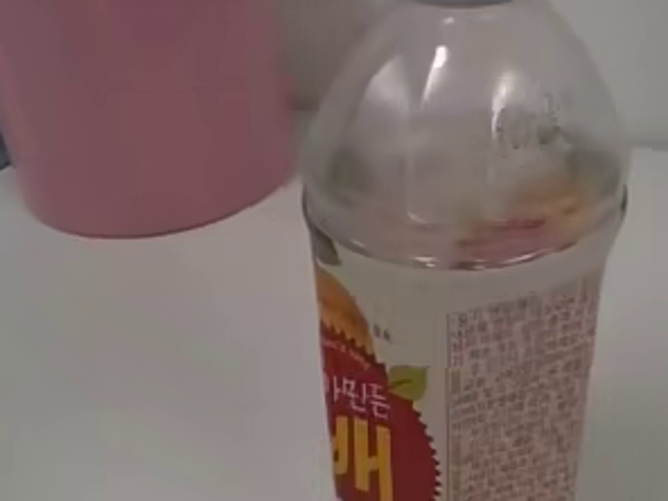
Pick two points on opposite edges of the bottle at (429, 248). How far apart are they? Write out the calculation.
True size ≈ 5.9 cm
Endpoints: (314, 248), (610, 248)
Size in pixels = 610 − 314 = 296 px
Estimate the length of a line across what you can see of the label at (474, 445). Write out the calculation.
True size ≈ 5.7 cm
Endpoints: (331, 451), (580, 442)
Size in pixels = √((580 − 331)² + (451 − 442)²) = 249 px
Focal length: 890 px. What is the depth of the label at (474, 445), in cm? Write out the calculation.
Depth = focal length × true size / size in pixels = 890 × 5.7 / 249 = 20.4 cm
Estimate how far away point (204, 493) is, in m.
0.30
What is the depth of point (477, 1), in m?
0.15
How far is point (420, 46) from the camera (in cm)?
15.7
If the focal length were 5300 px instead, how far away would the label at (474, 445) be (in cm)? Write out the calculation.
Depth = focal length × true size / size in pixels = 5300 × 5.7 / 249 = 121.3 cm
